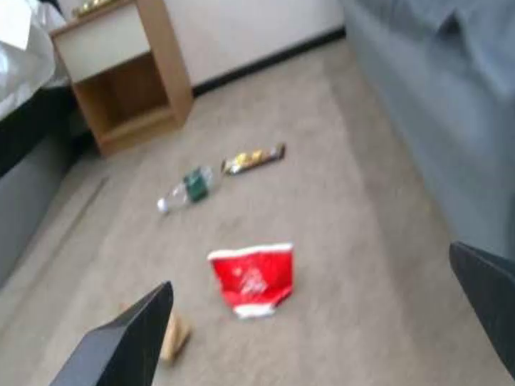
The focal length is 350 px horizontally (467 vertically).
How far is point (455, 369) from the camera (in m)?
0.474
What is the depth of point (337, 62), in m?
1.500
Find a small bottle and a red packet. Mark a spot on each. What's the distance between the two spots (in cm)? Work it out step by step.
Small bottle: at (196, 184), depth ≈ 100.0 cm
Red packet: at (256, 275), depth ≈ 64.5 cm
Difference across the image ≈ 25.1 cm
Depth difference = 100.0 − 64.5 = 35.5 cm
Total distance = √(difference across the image² + depth difference²) = √(25.1² + 35.5²) = 43.5 cm
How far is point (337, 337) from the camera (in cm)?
56.5
